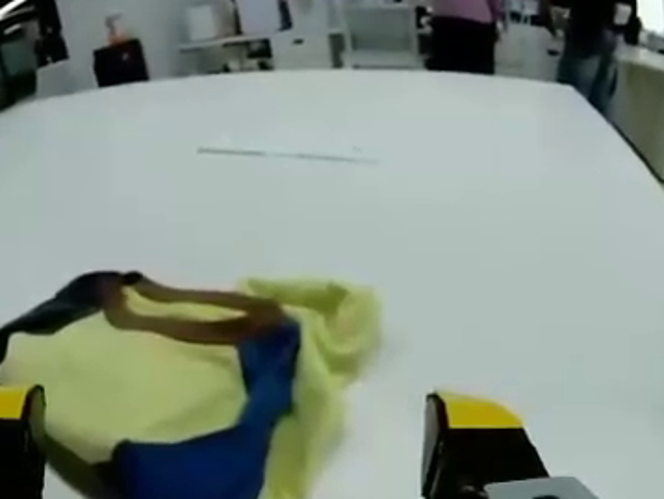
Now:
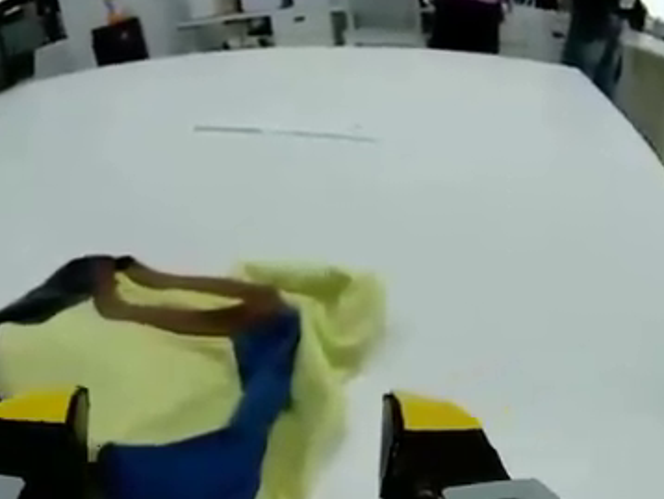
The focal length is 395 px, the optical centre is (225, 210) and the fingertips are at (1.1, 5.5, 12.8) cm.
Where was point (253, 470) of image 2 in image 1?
[257, 468]
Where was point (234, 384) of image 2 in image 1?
[239, 389]
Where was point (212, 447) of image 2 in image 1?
[219, 446]
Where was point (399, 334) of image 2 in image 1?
[395, 345]
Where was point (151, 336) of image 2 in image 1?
[160, 345]
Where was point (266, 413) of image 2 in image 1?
[269, 415]
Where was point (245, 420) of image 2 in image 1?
[250, 421]
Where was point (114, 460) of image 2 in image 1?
[129, 457]
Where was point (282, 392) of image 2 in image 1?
[284, 396]
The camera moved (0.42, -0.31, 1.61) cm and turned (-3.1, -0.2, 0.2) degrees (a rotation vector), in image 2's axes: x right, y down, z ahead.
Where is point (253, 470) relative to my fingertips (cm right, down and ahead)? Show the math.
Match in image 1: (257, 468)
Lens distortion: large, but it mostly cancels out here
Corrected for the turn = (257, 468) rotated by (3.1, 0.2, -0.2) degrees = (258, 438)
Disparity in y = 438 - 470 = -32 px
Pixels from centre = 438 - 210 = 228 px
Depth = (focal length * move down - pixels from centre * move ahead) / disparity = (395 * (-0.31) - 228 * 1.61) / (-32) = (-122.45 - 367.08) / (-32) = -489.53 / (-32) = 15.3 cm
Right of the camera ~ 1.3 cm
Down from the camera ~ 11.9 cm
Offset = (right, down, depth) - fingertips = (1.3, 11.9, 15.3) - (1.1, 5.5, 12.8) = (0.2, 6.4, 2.5) cm
If I closed now, would that point be between the fingertips? no
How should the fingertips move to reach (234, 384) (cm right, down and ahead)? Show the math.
Match in image 1: (239, 389)
Lens distortion: large, but it mostly cancels out here
Corrected for the turn = (239, 389) rotated by (3.1, 0.2, -0.2) degrees = (241, 364)
Disparity in y = 364 - 384 = -20 px
Pixels from centre = 364 - 210 = 154 px
Depth = (focal length * move down - pixels from centre * move ahead) / disparity = (395 * (-0.31) - 154 * 1.61) / (-20) = (-122.45 - 247.94) / (-20) = -370.39 / (-20) = 18.5 cm
Right of the camera ~ 0.5 cm
Down from the camera ~ 8.8 cm
Offset = (right, down, depth) - fingertips = (0.5, 8.8, 18.5) - (1.1, 5.5, 12.8) = (-0.6, 3.3, 5.7) cm
If I closed now, would that point be between the fingertips? no
